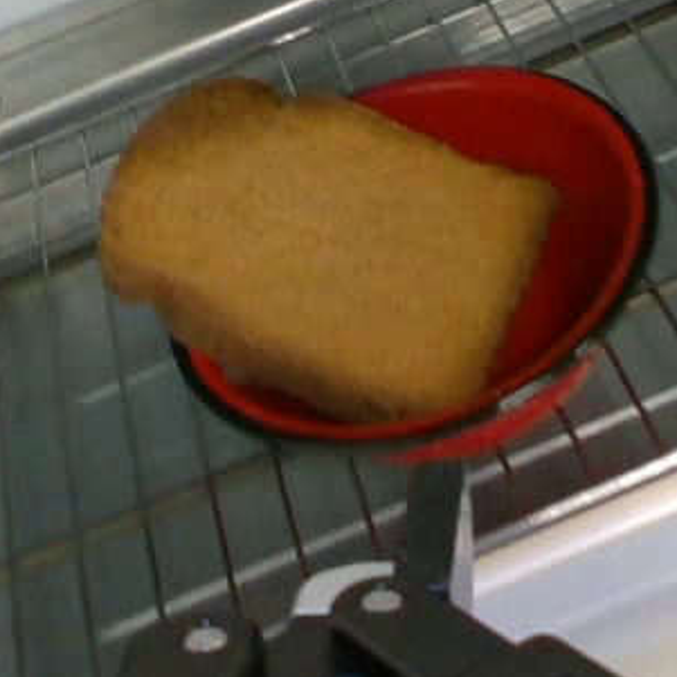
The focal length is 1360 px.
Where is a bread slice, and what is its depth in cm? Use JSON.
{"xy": [318, 246], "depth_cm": 42.1}
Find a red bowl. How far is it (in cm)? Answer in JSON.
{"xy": [527, 122], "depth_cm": 45.0}
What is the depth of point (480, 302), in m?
0.423
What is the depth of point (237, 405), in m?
0.391
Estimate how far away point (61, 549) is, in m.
0.468
